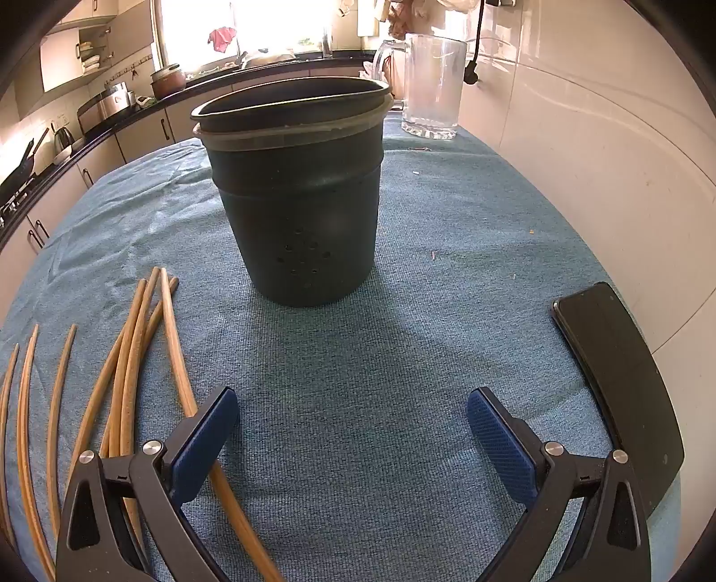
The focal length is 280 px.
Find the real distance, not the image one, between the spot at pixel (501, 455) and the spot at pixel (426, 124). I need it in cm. about 36.5 centimetres
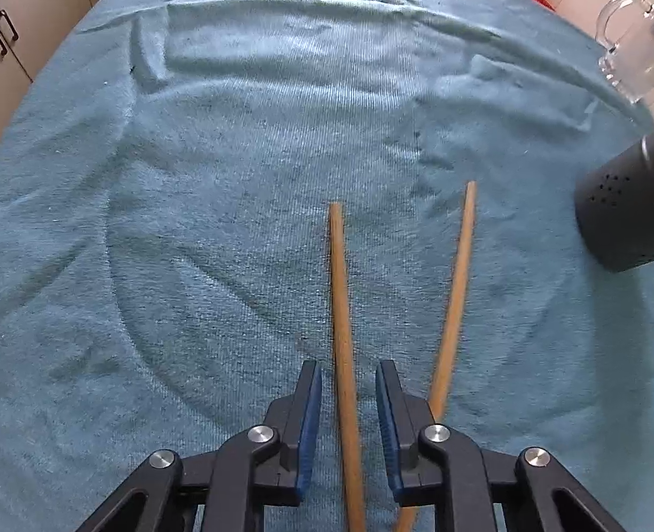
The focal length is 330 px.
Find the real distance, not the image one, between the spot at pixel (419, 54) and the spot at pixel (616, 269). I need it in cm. about 20.5 centimetres
